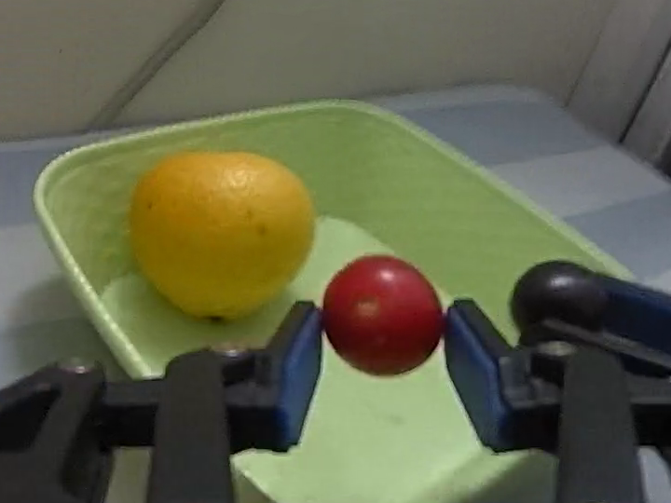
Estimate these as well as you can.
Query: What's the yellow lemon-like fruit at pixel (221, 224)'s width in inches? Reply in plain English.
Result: To grasp the yellow lemon-like fruit at pixel (221, 224), the gripper must open about 2.5 inches.
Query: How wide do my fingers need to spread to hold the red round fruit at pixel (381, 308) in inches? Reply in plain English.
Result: The real width of the red round fruit at pixel (381, 308) is roughly 1.1 inches.
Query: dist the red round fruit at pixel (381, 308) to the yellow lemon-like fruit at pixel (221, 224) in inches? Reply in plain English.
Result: A string stretched from the red round fruit at pixel (381, 308) to the yellow lemon-like fruit at pixel (221, 224) would measure 3.5 inches.
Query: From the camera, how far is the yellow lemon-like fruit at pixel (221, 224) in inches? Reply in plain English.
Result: In camera coordinates, the yellow lemon-like fruit at pixel (221, 224) has a depth of 8.6 inches.
